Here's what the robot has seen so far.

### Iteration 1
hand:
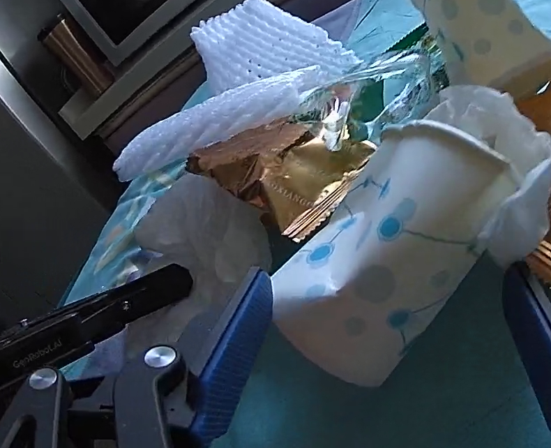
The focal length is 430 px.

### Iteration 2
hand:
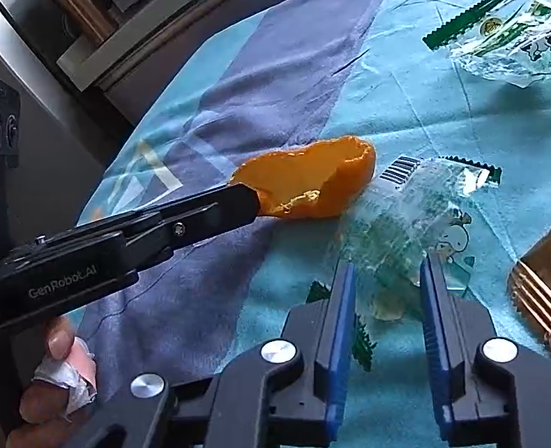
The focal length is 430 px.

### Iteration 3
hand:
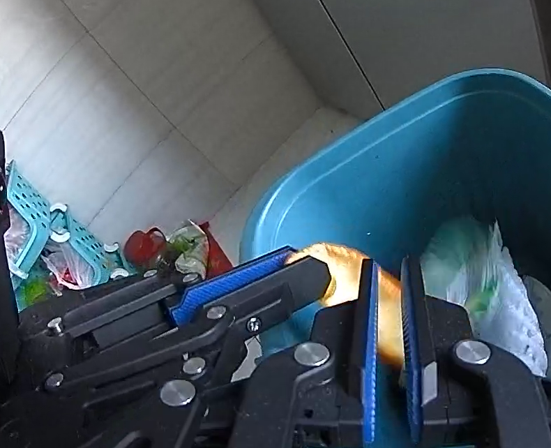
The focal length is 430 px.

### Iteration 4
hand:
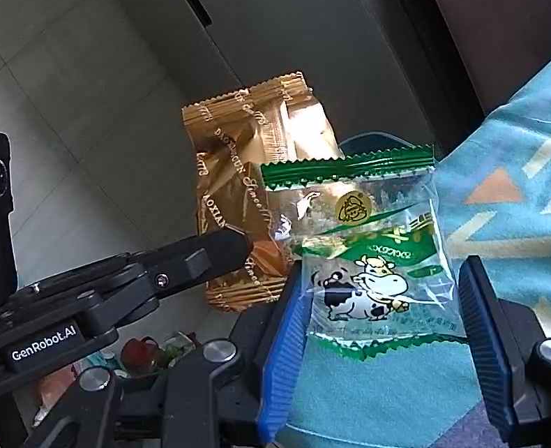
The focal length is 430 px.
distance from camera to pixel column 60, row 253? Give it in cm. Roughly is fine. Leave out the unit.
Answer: 129
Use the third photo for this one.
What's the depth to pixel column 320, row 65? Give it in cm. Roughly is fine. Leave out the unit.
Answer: 112
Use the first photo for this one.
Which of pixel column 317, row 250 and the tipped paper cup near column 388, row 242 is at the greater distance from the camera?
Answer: pixel column 317, row 250
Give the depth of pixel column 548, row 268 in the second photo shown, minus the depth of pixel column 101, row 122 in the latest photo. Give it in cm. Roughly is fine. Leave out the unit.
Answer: -118
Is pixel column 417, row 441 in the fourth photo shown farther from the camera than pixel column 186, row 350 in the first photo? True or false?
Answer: True.
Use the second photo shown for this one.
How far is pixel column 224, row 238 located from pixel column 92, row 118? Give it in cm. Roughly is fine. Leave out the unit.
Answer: 72
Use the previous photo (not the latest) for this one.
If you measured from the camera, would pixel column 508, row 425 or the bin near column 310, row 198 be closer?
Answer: pixel column 508, row 425
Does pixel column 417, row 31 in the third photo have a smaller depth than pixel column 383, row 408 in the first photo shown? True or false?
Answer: False.
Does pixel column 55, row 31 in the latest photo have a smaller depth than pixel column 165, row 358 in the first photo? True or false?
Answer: False.
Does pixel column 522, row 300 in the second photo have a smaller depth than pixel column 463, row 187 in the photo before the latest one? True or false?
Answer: True.
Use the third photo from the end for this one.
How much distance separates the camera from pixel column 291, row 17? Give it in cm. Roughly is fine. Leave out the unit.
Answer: 38
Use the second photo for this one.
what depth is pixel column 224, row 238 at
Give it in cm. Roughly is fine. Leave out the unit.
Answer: 23
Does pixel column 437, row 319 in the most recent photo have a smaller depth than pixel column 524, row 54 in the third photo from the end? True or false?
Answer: True.
